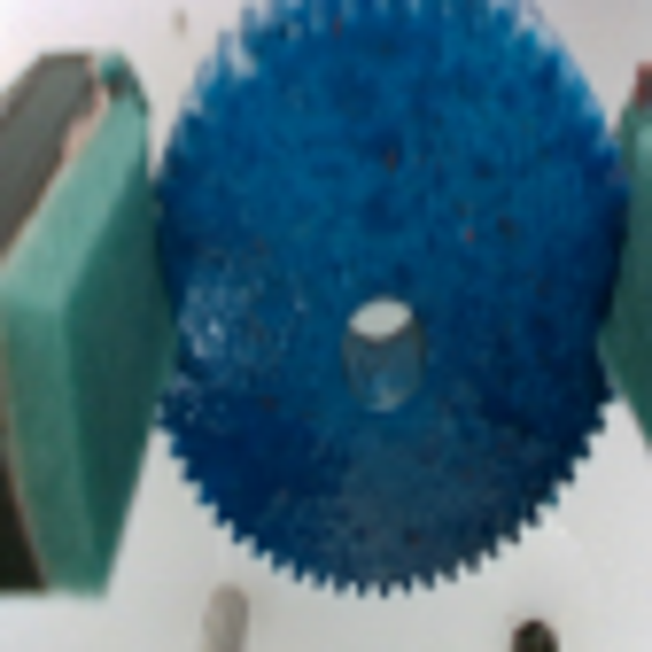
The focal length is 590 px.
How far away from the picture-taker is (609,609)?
0.30 m

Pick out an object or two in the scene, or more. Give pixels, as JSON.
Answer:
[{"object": "blue gear", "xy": [368, 329]}]

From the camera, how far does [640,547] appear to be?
296 millimetres

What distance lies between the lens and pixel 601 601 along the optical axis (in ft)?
0.98

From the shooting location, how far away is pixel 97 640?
257 mm

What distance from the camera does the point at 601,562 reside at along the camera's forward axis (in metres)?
0.29

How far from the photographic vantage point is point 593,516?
0.941 ft

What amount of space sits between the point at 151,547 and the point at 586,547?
0.735 feet

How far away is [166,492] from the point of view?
0.27 meters

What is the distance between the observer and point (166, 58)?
0.24 metres

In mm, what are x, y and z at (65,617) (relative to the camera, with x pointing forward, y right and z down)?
(258, -129, 142)

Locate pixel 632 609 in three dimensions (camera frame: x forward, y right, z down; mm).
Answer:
(307, 179, 167)
